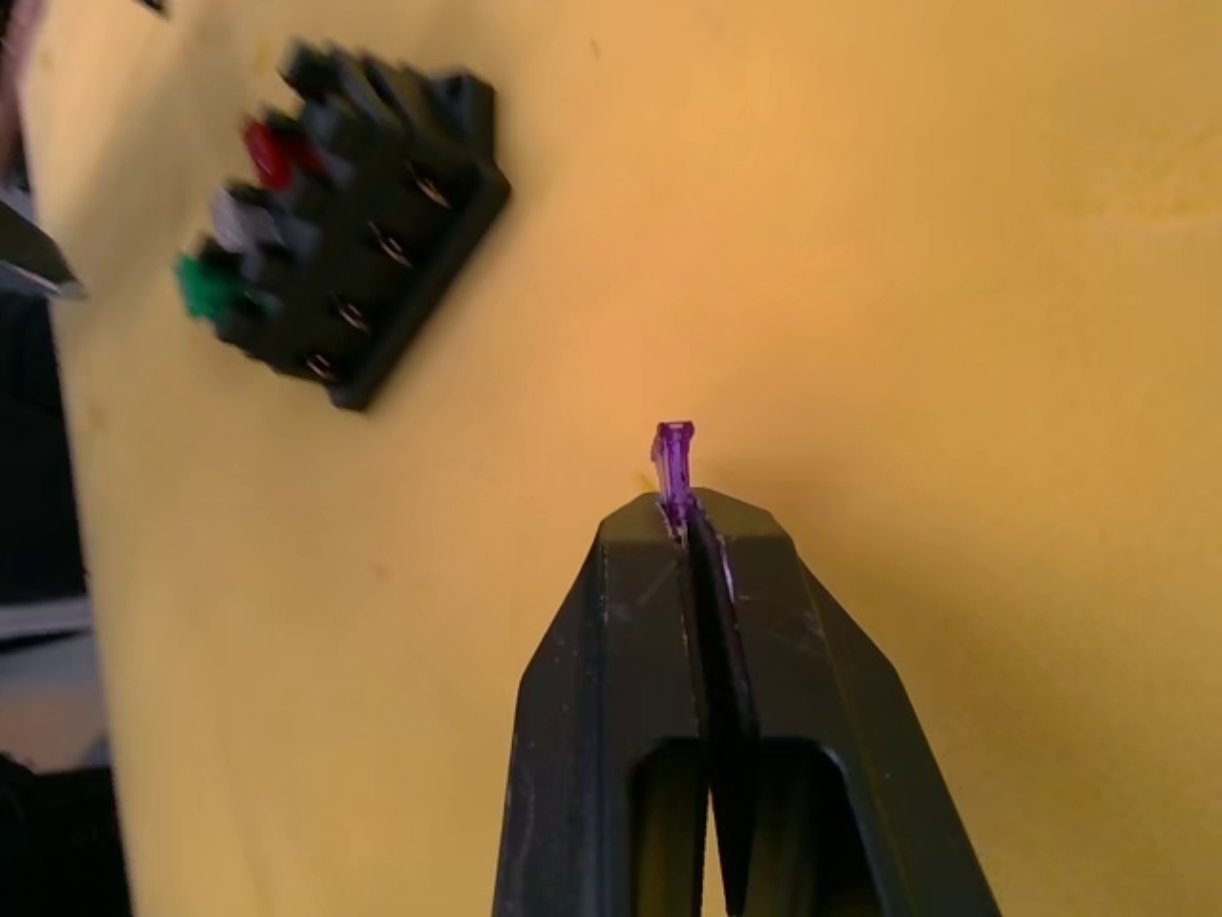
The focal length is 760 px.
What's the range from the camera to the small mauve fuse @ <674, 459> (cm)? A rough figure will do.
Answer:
10 cm
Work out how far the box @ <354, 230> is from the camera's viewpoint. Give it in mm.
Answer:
145 mm
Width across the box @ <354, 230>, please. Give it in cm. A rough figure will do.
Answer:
5 cm
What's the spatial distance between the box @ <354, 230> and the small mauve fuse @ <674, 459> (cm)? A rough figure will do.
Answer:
9 cm
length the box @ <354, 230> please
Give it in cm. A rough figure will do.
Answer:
7 cm
